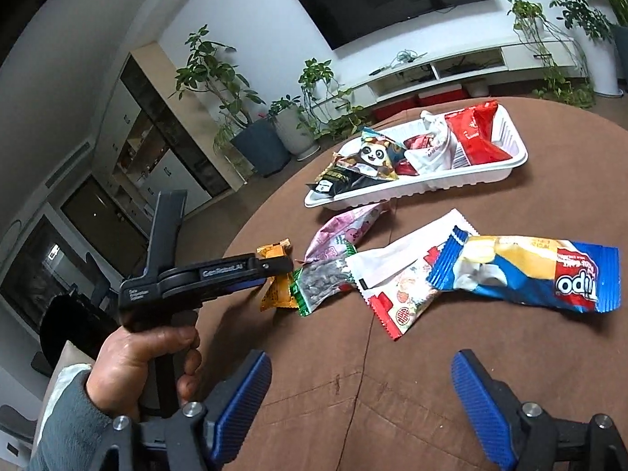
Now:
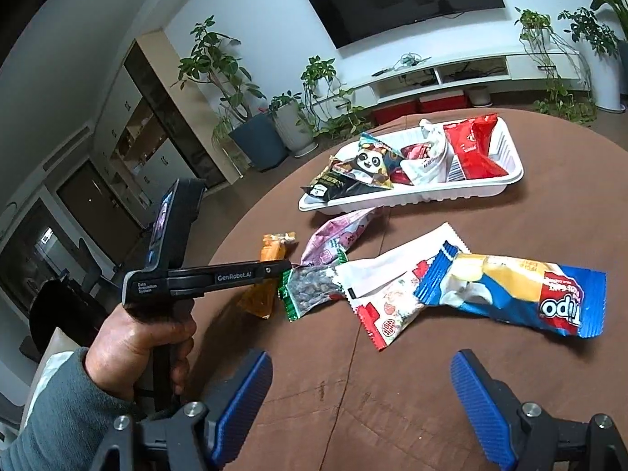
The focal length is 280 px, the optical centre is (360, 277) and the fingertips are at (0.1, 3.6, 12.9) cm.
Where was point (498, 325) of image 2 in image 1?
[514, 306]
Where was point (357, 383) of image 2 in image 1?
[373, 374]
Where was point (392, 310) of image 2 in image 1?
[405, 298]
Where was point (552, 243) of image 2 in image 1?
[561, 223]
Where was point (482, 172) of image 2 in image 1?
[487, 158]
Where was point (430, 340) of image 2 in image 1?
[446, 326]
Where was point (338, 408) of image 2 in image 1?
[355, 401]
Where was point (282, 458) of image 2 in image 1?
[298, 455]
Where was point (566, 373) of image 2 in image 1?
[585, 350]
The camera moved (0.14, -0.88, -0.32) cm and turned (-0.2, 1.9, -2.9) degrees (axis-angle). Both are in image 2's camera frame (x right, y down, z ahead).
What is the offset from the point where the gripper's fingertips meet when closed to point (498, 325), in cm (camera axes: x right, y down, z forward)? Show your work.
Match in image 1: (514, 306)
Lens distortion: large, but it mostly cancels out here
Without the rotation = (514, 306) rotated by (0.2, -1.9, 2.9) degrees = (500, 312)
Shift in y = 312 - 325 = -13 px
Pixels from centre = 312 - 277 = 35 px
Depth = (focal length * move down - pixels from centre * move ahead) / shift = (280 * (-0.88) - 35 * (-0.32)) / (-13) = (-246.4 - (-11.2)) / (-13) = -235.2 / (-13) = 18.1 cm
Right of the camera ≈ 9.9 cm
Down from the camera ≈ 3.4 cm
Offset = (right, down, depth) - fingertips = (9.9, 3.4, 18.1) - (0.1, 3.6, 12.9) = (9.8, -0.2, 5.2) cm
Between the fingers? no
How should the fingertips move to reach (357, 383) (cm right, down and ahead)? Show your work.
Match in image 1: (373, 374)
Lens distortion: too large to triangulate
Depth by eye ≈ 19.4 cm
Right of the camera ≈ -0.2 cm
Down from the camera ≈ 7.7 cm
Offset = (right, down, depth) - fingertips = (-0.2, 7.7, 19.4) - (0.1, 3.6, 12.9) = (-0.3, 4.1, 6.5) cm
Between the fingers? no
